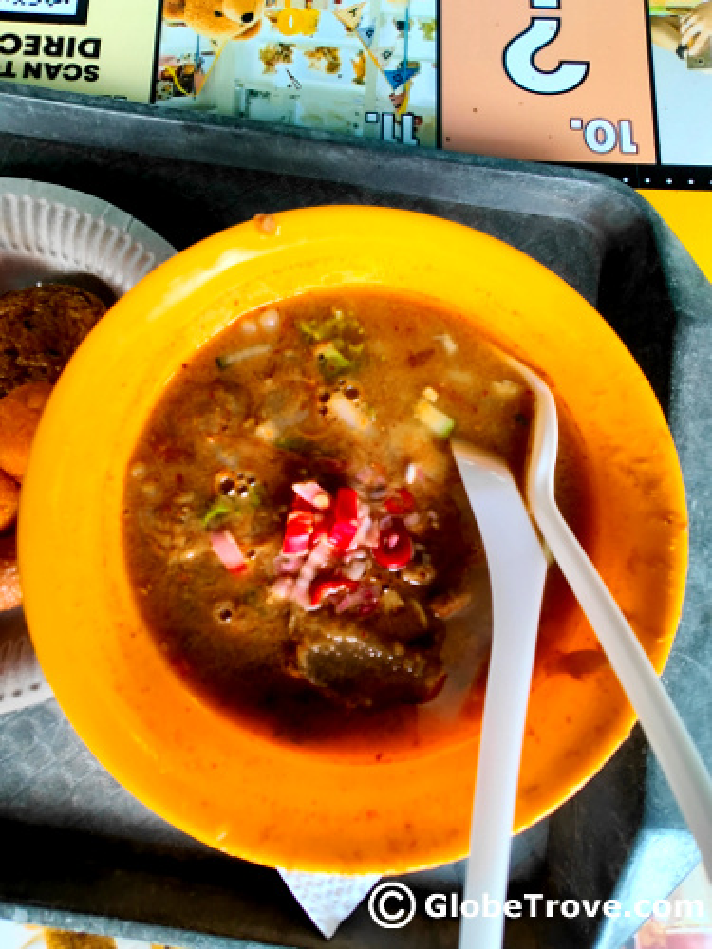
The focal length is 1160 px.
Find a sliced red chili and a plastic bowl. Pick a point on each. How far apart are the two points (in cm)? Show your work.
Sliced red chili: pixel (344, 519), depth: about 35.9 cm
Plastic bowl: pixel (213, 743), depth: about 34.8 cm
Offset in the image plane: about 7.8 cm
Depth offset = 35.9 - 34.8 = 1.1 cm
Distance = sqrt(offset in the image plane^2 + depth offset^2) = sqrt(7.8^2 + 1.1^2) = 7.9 cm
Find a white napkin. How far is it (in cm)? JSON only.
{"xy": [327, 896], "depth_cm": 40.5}
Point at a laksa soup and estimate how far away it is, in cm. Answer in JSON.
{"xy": [333, 519], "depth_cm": 36.2}
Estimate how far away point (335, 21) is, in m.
0.474
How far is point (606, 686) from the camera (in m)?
0.340
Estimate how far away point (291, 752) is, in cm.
34.9
